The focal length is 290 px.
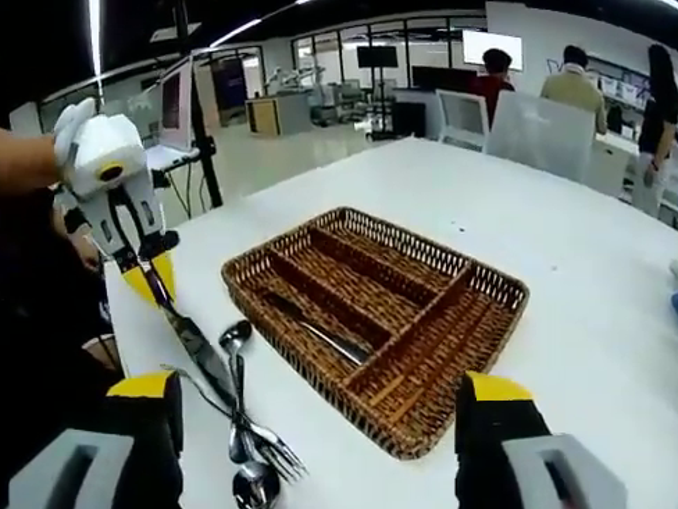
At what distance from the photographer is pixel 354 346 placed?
32.3cm

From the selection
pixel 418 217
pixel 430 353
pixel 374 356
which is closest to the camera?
pixel 374 356

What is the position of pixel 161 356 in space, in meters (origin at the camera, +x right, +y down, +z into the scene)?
(-0.230, 0.137, 0.318)

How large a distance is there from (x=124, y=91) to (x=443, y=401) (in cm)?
756.9

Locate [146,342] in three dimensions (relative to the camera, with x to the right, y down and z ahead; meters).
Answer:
(-0.269, 0.128, 0.336)

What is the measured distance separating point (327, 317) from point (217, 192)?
67.1 cm

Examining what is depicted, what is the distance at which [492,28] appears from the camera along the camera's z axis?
11.313 feet

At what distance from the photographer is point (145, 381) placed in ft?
0.265

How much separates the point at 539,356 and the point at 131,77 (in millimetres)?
7726

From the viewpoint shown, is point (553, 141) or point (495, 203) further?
point (553, 141)

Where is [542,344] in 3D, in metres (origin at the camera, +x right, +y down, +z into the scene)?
(0.263, 0.115, 0.297)

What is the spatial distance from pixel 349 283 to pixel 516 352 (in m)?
0.250

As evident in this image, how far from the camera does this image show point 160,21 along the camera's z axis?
3325 mm

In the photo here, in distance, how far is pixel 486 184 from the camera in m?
0.730

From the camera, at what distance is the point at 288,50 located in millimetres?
5756

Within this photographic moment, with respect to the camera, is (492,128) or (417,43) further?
(417,43)

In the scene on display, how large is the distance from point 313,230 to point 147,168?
28.8 cm

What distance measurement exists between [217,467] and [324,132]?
5.412 m

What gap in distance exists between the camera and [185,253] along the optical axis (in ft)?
1.723

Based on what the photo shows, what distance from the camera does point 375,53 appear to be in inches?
140.47

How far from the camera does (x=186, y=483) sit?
0.185 meters

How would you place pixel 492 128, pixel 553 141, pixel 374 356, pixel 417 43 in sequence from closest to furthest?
pixel 374 356
pixel 553 141
pixel 492 128
pixel 417 43

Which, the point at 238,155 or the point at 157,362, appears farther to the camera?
the point at 238,155
